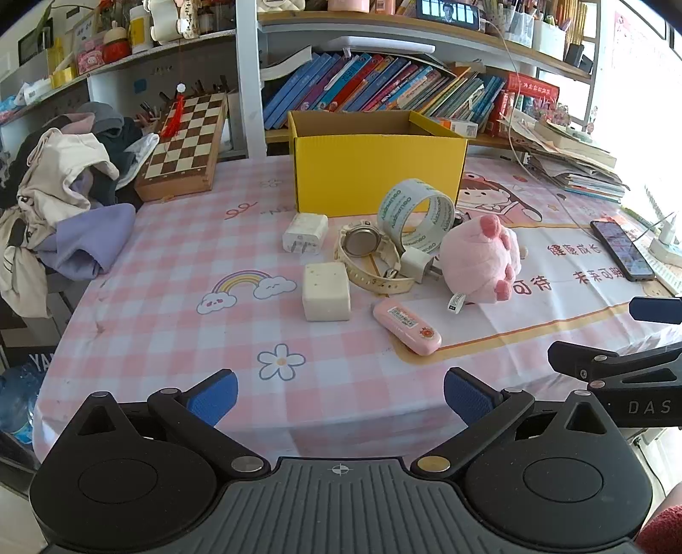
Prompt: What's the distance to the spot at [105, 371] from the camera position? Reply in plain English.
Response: The distance from the camera to the spot at [105, 371] is 23.6 cm.

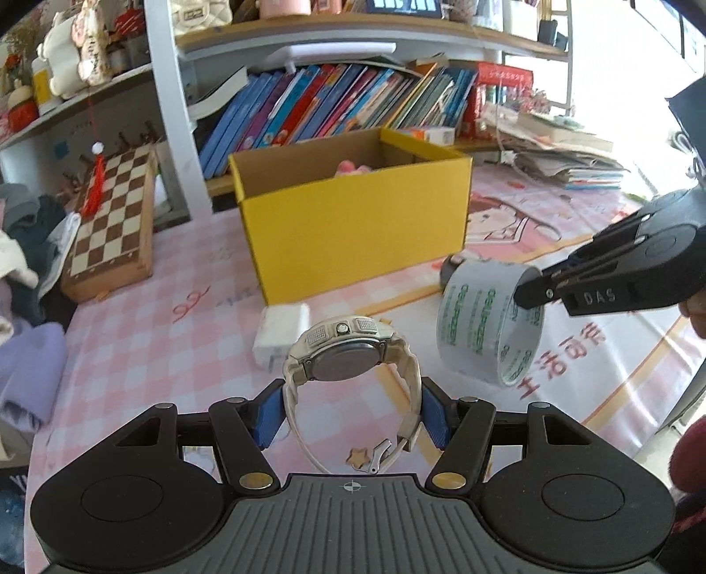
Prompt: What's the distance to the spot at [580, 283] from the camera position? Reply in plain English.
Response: The distance from the camera to the spot at [580, 283] is 13.0 cm.

